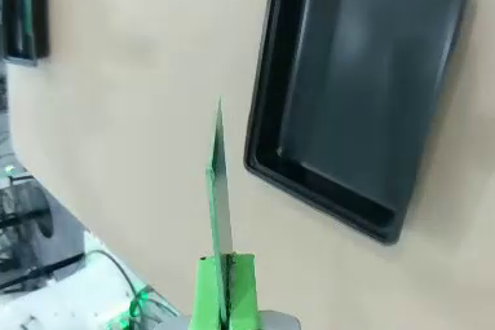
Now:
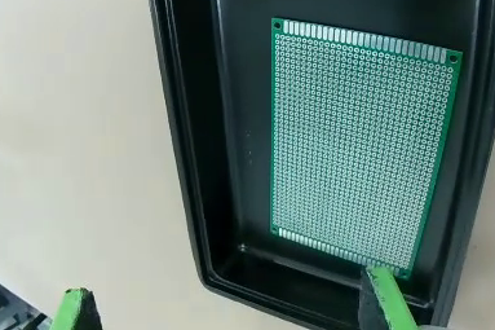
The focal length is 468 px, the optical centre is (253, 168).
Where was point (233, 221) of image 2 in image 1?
[278, 132]
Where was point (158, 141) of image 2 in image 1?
[243, 64]
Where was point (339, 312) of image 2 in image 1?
[336, 202]
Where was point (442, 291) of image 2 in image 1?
[409, 179]
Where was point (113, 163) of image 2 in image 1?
[203, 79]
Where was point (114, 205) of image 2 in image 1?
[192, 113]
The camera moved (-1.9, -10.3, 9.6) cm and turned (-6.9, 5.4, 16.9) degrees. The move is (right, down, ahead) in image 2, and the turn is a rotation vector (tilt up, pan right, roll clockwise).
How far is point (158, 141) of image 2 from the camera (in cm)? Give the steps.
In image 1: (243, 64)
Lens distortion: small
Corrected for the turn = (243, 64) rotated by (6.9, -5.4, -16.9) degrees = (158, 17)
Disparity in y = 17 - 141 = -124 px
Pixels from centre = 17 - 168 = -151 px
Depth = (focal length * move down - pixels from centre * move ahead) / disparity = (468 * (-10.3) - (-151) * 9.6) / (-124) = (-4820.4 - (-1449.6)) / (-124) = -3370.8 / (-124) = 27.2 cm
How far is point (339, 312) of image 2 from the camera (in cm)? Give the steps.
In image 1: (336, 202)
Lens distortion: too large to triangulate
Depth ≈ 23.2 cm
